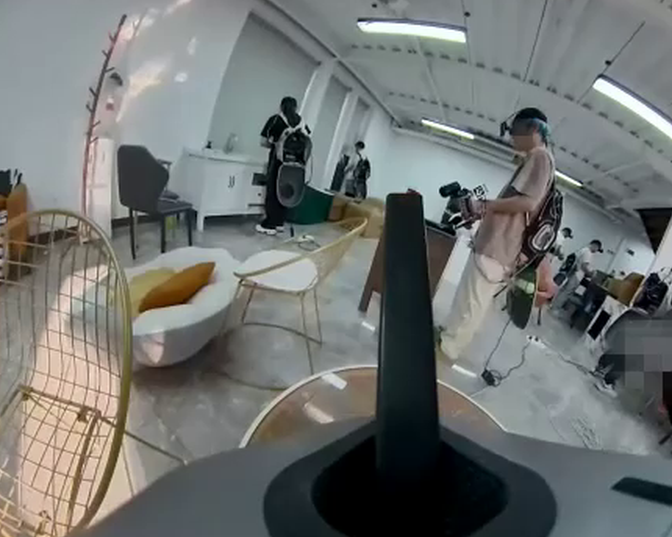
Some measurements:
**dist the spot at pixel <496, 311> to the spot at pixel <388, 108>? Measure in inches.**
~187.0 in.

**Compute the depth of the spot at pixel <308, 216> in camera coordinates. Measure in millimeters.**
~3767 mm.

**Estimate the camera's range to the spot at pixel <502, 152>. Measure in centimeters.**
~391.4 cm.

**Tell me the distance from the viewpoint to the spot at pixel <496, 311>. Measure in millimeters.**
~2342 mm.

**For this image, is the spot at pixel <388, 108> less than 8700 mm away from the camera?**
Yes.

